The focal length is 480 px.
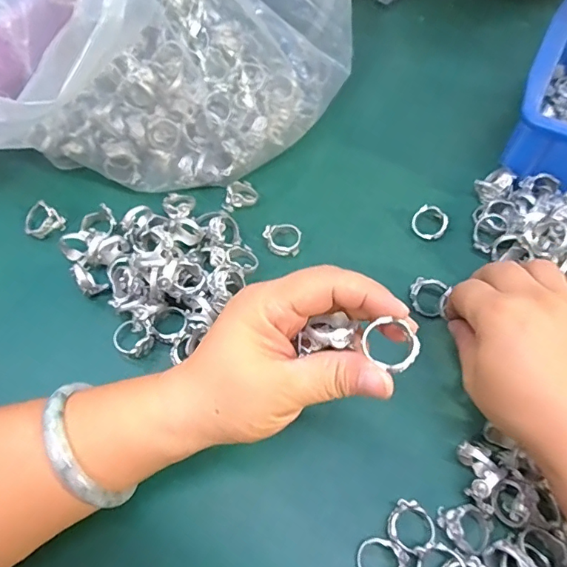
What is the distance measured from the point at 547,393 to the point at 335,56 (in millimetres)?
338

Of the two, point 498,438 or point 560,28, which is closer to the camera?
point 498,438

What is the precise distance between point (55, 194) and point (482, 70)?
0.402 metres

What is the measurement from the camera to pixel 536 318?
9.67 inches

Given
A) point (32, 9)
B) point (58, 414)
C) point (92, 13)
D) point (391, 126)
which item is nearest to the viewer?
point (58, 414)

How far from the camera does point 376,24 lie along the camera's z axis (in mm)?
504

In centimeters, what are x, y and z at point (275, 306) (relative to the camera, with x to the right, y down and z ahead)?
(-0.4, 1.0, 21.8)

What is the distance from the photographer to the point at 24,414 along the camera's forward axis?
23.5 cm

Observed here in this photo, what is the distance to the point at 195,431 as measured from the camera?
0.724 ft

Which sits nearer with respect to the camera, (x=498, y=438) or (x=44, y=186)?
(x=498, y=438)

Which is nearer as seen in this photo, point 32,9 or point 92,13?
point 92,13

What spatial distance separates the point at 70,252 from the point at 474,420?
11.88 inches

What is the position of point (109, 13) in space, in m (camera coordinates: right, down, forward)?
(-0.092, -0.142, 0.252)

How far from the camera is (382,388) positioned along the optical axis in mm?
210

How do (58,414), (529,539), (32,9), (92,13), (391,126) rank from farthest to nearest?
(391,126), (32,9), (529,539), (92,13), (58,414)

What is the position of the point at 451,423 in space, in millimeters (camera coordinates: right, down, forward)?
(107, 89, 304)

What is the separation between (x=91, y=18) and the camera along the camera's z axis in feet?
0.817

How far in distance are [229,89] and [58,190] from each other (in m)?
0.161

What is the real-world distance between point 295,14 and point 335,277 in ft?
1.022

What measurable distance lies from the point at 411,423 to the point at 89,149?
31.5 centimetres

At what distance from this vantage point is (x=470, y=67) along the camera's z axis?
0.468m

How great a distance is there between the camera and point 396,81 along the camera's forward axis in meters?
0.461

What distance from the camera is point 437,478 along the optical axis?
0.288 meters
